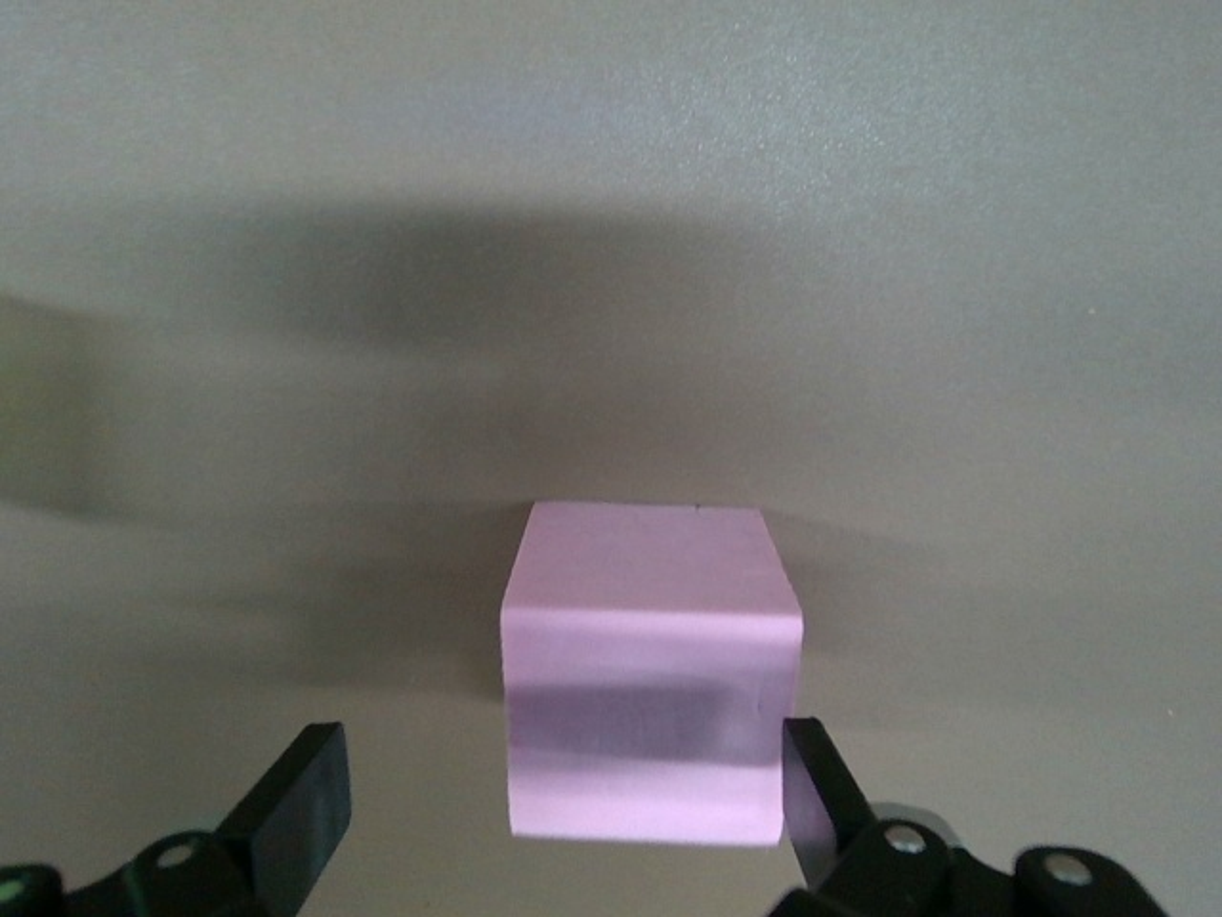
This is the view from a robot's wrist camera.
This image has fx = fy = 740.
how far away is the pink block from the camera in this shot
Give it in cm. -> approximately 15.3cm
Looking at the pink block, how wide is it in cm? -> approximately 6.1cm
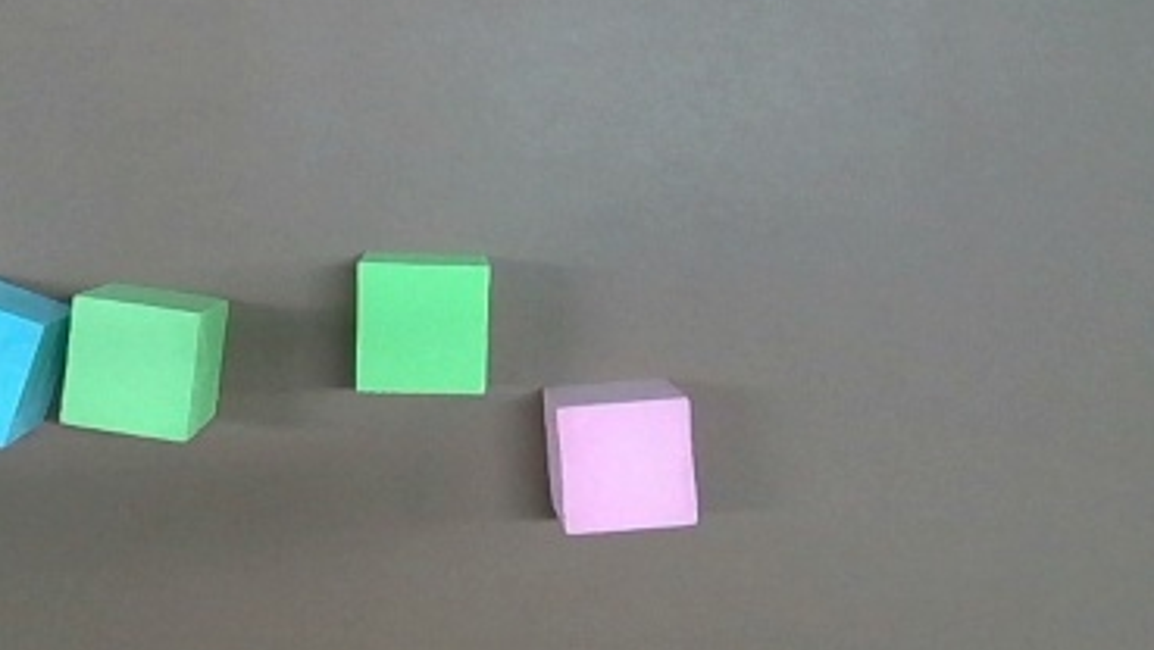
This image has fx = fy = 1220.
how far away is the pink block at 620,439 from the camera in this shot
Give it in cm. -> approximately 55.7cm
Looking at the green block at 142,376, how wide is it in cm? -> approximately 7.0cm
